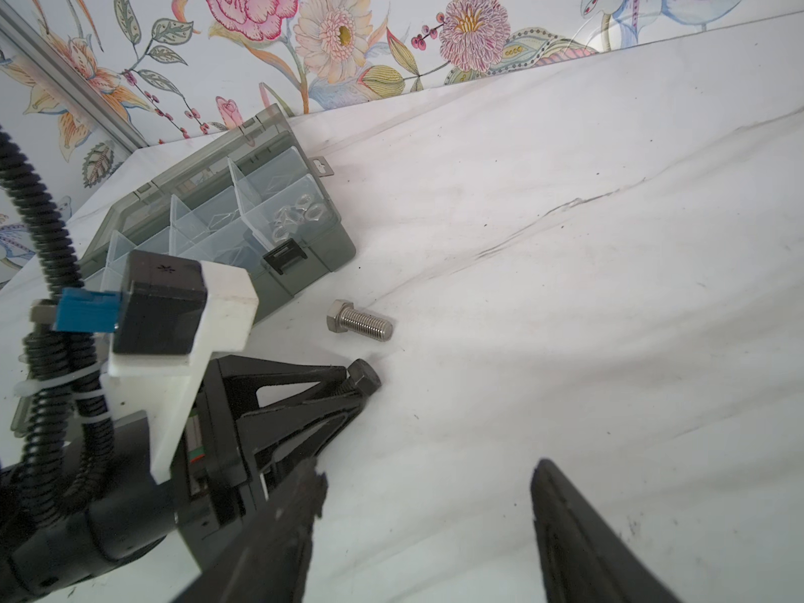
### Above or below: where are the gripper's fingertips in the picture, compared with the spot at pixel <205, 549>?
Above

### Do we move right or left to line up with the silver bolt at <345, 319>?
Left

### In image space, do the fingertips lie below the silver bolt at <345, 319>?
Yes

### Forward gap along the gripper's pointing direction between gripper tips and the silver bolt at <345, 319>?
16.1 cm

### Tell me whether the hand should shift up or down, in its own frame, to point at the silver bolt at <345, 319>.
Down

